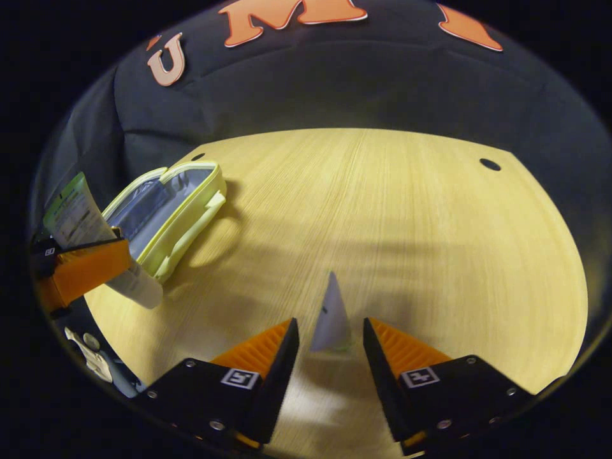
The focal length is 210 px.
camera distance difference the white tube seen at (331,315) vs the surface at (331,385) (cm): 5.2
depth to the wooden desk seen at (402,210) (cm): 26.0
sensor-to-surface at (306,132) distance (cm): 51.8
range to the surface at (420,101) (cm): 33.7
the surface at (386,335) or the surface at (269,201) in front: surface at (386,335)
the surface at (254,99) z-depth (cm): 47.1
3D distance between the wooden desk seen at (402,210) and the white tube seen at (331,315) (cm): 18.4
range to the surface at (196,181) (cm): 37.2
